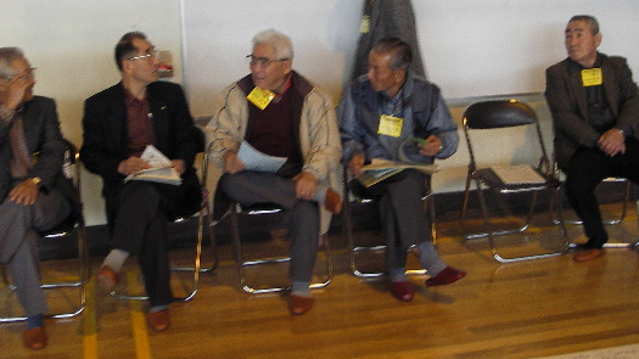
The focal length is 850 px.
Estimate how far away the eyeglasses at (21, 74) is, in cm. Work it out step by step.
Edges: (4, 74), (35, 77)
True span ≈ 14.2 cm
Span in pixels = √((35 − 4)² + (77 − 74)²) = 31 px
Depth = focal length × true span / span in pixels = 850 × 14.2 / 31 = 389.4 cm
